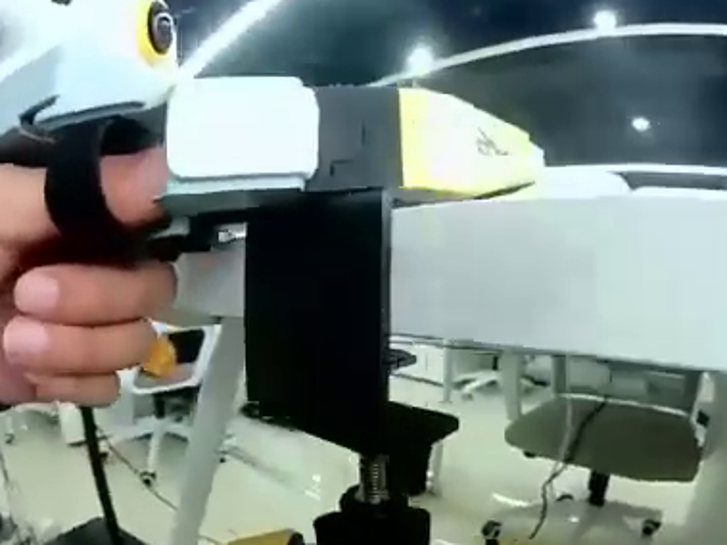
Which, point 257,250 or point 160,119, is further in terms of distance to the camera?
point 257,250

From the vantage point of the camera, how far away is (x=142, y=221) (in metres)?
0.09

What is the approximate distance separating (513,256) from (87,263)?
0.375ft

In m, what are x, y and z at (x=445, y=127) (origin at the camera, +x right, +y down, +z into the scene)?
(0.021, -0.039, 0.100)

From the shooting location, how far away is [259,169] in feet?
0.27

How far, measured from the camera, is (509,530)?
3.321ft

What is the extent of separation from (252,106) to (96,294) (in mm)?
72

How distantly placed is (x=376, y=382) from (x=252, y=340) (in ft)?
0.15

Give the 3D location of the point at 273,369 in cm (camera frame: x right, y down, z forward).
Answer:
(-2.4, 2.5, 10.3)

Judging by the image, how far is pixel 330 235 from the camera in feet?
0.29

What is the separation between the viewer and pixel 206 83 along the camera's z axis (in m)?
0.08

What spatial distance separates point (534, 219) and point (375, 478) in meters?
0.09

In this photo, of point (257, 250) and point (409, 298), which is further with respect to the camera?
point (257, 250)

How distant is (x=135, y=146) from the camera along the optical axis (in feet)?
0.29

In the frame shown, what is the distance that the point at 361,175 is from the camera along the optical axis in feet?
0.30

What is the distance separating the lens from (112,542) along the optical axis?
772mm

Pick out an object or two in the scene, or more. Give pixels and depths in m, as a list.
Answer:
- round black knob (378,542): 0.104 m
- black C-shaped fixture (325,350): 0.090 m
